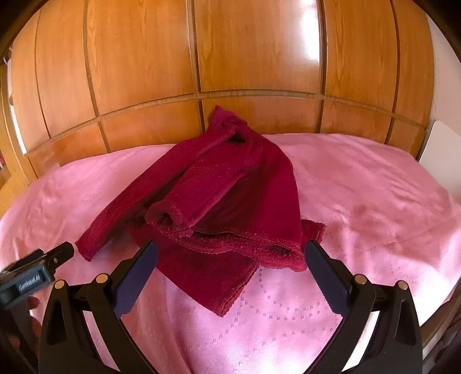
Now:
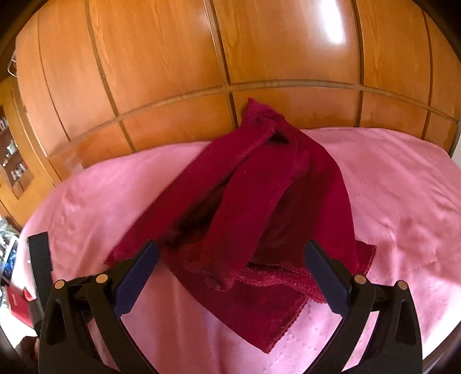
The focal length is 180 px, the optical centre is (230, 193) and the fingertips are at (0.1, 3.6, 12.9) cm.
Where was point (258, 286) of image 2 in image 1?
[210, 253]
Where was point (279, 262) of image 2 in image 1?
[227, 229]
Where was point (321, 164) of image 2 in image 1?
[271, 159]
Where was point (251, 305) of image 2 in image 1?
[204, 270]
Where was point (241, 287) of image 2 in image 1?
[196, 257]
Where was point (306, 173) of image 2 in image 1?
[258, 166]
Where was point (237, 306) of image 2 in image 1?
[191, 272]
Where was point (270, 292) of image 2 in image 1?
[222, 259]
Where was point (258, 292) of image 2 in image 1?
[211, 259]
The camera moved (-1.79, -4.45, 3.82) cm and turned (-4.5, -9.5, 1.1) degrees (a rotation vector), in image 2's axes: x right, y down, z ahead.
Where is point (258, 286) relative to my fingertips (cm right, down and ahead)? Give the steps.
Match in image 1: (210, 253)
Lens distortion: too large to triangulate
Estimated depth ≈ 17.6 cm
Right of the camera ≈ 3.0 cm
Down from the camera ≈ 10.1 cm
From the fingertips = (right, down, depth) - fingertips = (3.0, 10.1, 17.6) - (0.1, 3.6, 12.9) = (2.9, 6.5, 4.7) cm
Would closing now pinch that exact spot? no
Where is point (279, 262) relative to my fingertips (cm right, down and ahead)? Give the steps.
Match in image 1: (227, 229)
Lens distortion: too large to triangulate
Estimated depth ≈ 17.1 cm
Right of the camera ≈ 5.1 cm
Down from the camera ≈ 7.2 cm
From the fingertips = (right, down, depth) - fingertips = (5.1, 7.2, 17.1) - (0.1, 3.6, 12.9) = (5.0, 3.6, 4.2) cm
Would closing now pinch that exact spot? no
